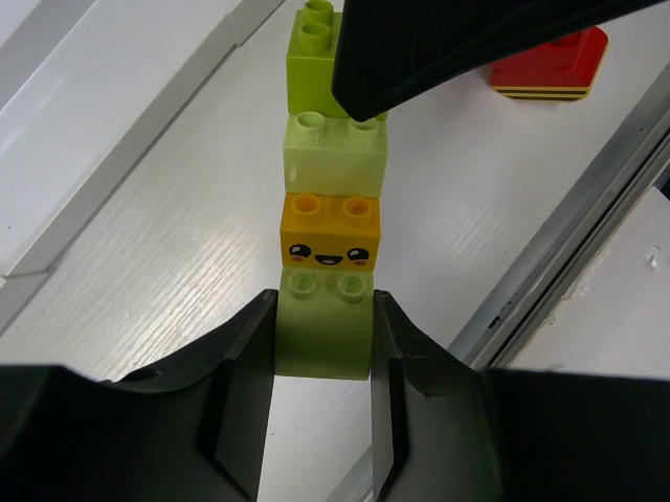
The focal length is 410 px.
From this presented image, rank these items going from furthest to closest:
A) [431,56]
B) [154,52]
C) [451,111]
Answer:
[451,111] > [154,52] > [431,56]

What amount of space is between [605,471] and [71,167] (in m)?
0.300

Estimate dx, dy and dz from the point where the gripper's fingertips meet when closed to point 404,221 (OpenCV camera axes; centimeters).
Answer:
(5.5, -4.0, 13.9)

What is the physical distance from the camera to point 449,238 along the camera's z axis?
293mm

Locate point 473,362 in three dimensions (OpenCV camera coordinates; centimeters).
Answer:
(10.2, 7.9, 30.1)

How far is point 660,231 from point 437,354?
0.316 m

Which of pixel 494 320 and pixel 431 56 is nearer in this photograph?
pixel 431 56

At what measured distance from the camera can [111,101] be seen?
0.256 metres

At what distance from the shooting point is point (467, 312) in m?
0.298

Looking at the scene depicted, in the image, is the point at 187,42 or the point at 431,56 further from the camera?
the point at 187,42

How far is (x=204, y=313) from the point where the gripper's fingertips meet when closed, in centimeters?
14.9

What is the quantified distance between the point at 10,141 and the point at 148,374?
0.850 feet

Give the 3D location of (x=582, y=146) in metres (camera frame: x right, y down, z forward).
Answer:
(0.185, -0.081, 0.304)

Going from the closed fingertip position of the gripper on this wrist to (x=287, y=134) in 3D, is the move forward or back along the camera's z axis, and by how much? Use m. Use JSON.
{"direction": "back", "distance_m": 0.026}

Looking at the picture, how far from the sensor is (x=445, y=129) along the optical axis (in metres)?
0.289

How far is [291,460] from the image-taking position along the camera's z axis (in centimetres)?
28.6

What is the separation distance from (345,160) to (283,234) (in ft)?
0.098

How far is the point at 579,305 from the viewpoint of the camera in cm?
30.1

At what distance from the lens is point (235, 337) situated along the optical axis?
0.097m

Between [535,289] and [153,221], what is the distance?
0.901 ft

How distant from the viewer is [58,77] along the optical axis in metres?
0.251

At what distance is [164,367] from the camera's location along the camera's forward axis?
79mm

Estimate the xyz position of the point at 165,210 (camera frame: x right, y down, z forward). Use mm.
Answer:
(-110, -29, 266)

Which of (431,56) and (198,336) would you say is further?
(198,336)

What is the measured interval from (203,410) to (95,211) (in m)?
0.239

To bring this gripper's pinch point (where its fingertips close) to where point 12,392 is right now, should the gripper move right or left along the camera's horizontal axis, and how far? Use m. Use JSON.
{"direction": "left", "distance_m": 0.020}

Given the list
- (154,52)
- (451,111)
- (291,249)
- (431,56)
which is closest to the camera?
(431,56)
